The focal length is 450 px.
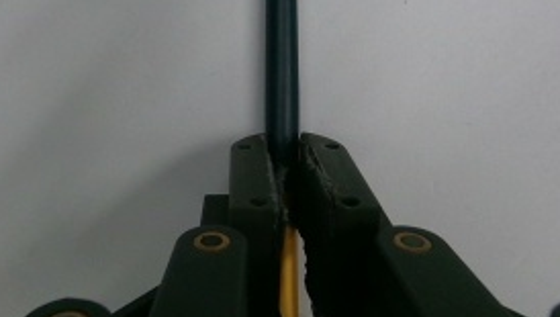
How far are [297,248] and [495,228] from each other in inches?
2.33

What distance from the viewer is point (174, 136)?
111 mm

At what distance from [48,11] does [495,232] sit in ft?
0.428

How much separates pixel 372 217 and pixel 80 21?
85mm

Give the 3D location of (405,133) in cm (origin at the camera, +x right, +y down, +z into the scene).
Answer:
(3.3, -0.7, 12.0)

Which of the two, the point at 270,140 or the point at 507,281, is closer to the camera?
the point at 270,140

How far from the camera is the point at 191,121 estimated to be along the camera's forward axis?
0.112 meters

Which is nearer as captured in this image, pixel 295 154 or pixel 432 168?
pixel 295 154

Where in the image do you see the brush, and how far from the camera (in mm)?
[283,21], 111 mm

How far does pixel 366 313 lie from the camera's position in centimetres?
7.8

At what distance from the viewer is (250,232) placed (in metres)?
0.076

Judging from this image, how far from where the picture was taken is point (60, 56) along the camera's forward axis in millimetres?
106

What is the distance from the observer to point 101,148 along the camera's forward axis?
0.357 ft

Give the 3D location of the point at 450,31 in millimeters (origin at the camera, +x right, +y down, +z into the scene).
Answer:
(45, -34, 120)

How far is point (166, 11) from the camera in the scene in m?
0.109

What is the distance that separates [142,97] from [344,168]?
56 mm

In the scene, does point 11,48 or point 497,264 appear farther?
point 497,264

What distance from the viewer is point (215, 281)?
6.2 cm
